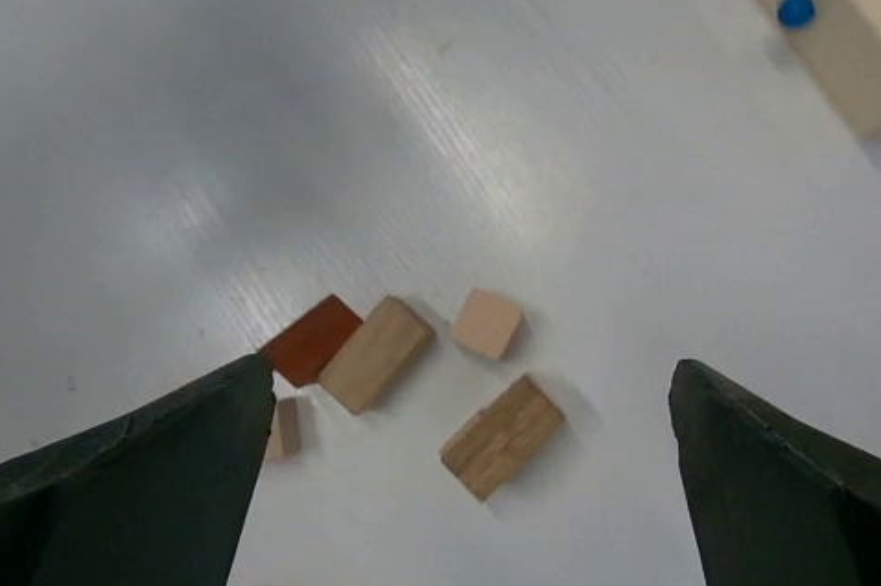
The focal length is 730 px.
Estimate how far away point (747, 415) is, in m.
0.109
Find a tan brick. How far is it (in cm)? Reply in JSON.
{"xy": [378, 351], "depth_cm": 37.9}
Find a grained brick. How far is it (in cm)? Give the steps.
Location: (504, 435)
Opposite edges: (459, 478), (548, 398)
Apparent size = sqrt((548 - 459)^2 + (478 - 398)^2) = 120 px
Physical size ≈ 5.9 cm
Depth = focal length * physical size / apparent size = 730 * 5.9 / 120 = 35.9 cm
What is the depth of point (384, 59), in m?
0.418
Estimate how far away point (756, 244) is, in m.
0.400
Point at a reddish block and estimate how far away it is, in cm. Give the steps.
Location: (310, 339)
Opposite edges: (296, 321), (332, 358)
Apparent size = sqrt((332 - 296)^2 + (358 - 321)^2) = 52 px
Physical size ≈ 2.8 cm
Depth = focal length * physical size / apparent size = 730 * 2.8 / 52 = 39.3 cm
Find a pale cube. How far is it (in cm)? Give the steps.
Location: (487, 323)
Opposite edges: (473, 353), (502, 295)
Apparent size = sqrt((502 - 473)^2 + (353 - 295)^2) = 65 px
Physical size ≈ 3.3 cm
Depth = focal length * physical size / apparent size = 730 * 3.3 / 65 = 37.1 cm
